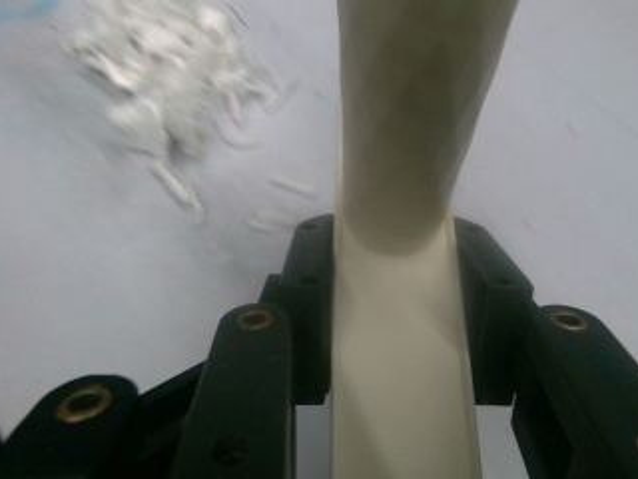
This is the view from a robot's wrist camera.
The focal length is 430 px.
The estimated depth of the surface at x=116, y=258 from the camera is 20.2 cm.
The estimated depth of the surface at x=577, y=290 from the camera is 20.9 cm.
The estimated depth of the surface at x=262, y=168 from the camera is 22.8 cm.
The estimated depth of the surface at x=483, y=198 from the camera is 22.9 cm.
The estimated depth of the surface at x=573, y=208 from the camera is 23.1 cm.
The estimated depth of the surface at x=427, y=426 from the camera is 7.2 cm.
